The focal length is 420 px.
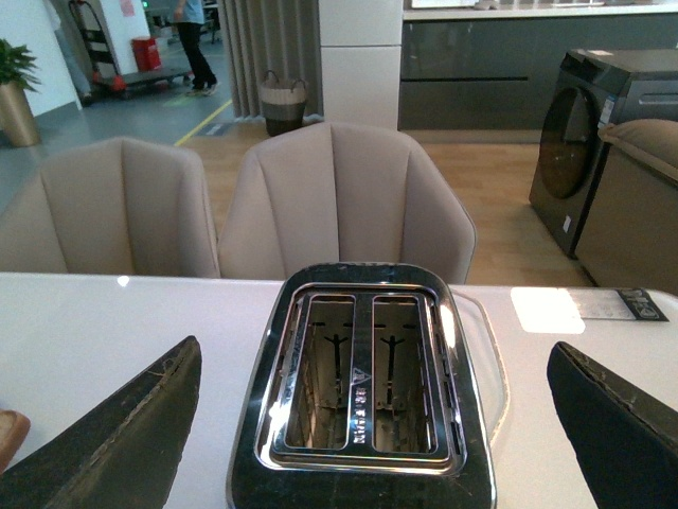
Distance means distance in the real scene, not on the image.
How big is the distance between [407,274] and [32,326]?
1.940 ft

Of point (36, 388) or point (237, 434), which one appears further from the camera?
point (36, 388)

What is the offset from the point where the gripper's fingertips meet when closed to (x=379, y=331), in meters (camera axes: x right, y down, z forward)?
(0.029, 0.042, 0.278)

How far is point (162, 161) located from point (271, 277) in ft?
0.997

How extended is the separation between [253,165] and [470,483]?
27.78 inches

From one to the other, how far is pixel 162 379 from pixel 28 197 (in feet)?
3.096

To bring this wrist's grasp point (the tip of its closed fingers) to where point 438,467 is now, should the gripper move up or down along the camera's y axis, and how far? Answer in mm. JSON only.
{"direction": "down", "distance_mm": 92}

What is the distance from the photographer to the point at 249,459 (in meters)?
0.239

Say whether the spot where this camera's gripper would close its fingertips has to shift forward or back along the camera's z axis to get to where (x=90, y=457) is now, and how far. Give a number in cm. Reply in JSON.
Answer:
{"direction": "back", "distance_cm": 3.7}

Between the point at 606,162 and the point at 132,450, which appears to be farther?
the point at 606,162

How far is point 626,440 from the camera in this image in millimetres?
76

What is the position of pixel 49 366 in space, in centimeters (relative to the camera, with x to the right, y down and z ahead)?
(-39.1, 14.4, 56.4)

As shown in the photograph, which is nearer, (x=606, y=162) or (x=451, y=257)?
(x=451, y=257)

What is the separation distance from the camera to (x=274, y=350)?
1.031ft

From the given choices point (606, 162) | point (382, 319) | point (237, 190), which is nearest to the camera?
point (382, 319)

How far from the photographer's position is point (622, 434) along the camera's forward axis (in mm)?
77

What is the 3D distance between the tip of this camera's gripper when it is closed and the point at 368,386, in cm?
18.8

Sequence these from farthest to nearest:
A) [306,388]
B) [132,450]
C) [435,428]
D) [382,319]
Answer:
[382,319]
[306,388]
[435,428]
[132,450]

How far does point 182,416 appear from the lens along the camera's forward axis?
0.089 metres

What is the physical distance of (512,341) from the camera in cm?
57.8

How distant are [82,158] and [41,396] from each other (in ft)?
1.643

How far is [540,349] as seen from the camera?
567mm

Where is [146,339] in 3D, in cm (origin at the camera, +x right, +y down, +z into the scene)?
(-27.6, 11.5, 60.3)

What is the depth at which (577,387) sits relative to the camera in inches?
3.47

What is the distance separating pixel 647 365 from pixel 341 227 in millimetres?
568

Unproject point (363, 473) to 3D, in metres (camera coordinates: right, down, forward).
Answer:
(0.013, 0.116, 0.227)

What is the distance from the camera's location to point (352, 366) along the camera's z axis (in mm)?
293
